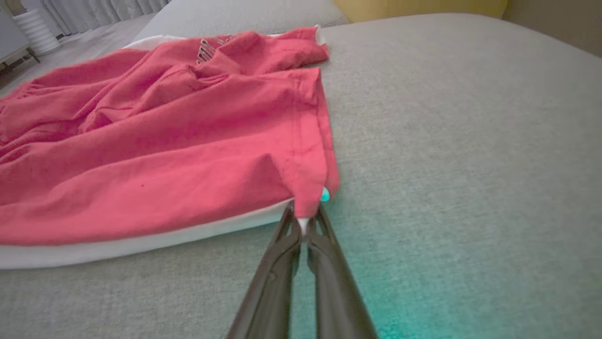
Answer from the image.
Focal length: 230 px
### What's the depth to the spot at pixel (68, 220)? Report lengths in centimetres.
about 12.0 cm

### Estimate how far from the lens the spot at pixel (558, 162) is. Report lengths in centimetres.
about 12.6 cm

### how far behind the spot at pixel (519, 198), depth-wise, is the spot at pixel (242, 72)? Report lengths in centimetres.
about 8.0 cm

